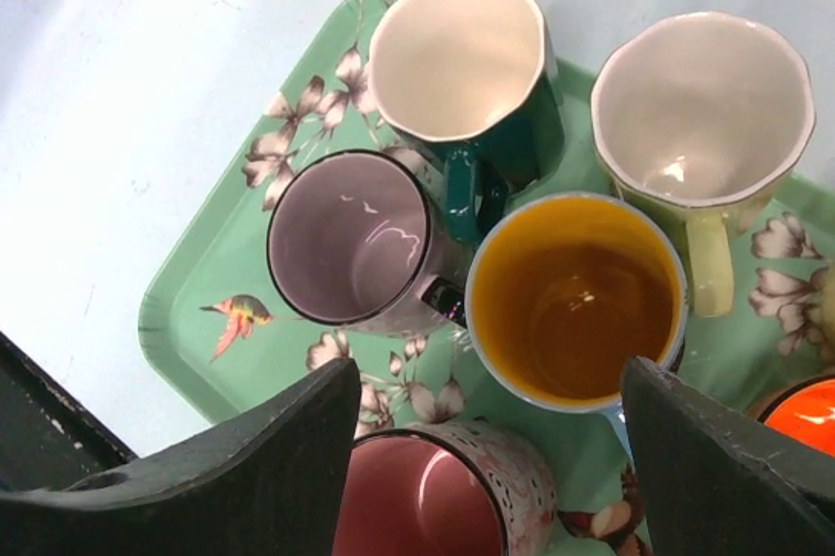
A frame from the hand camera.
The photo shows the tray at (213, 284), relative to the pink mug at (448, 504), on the left.
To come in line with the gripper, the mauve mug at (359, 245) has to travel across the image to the right.
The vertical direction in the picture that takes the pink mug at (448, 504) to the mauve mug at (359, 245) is up.
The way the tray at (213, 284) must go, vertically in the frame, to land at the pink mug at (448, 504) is down.
